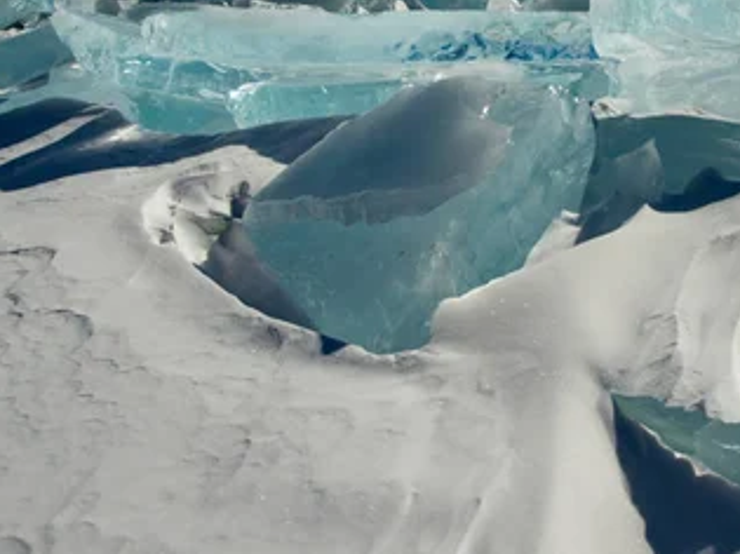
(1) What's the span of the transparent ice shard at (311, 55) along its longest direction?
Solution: roughly 1.40 metres
